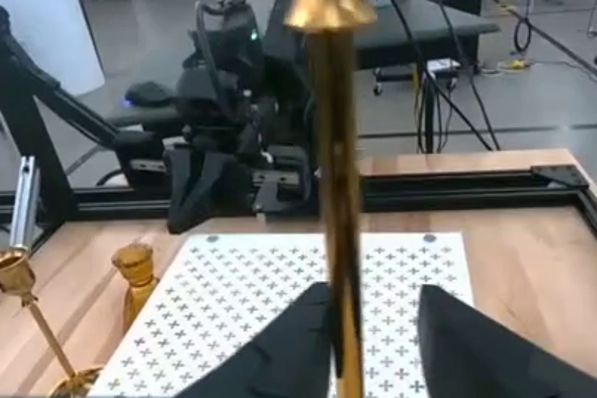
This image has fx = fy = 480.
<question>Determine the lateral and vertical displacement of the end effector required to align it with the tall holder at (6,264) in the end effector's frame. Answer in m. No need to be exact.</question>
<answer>left 0.25 m, down 0.10 m</answer>
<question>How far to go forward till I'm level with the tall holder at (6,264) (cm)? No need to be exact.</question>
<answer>22 cm</answer>
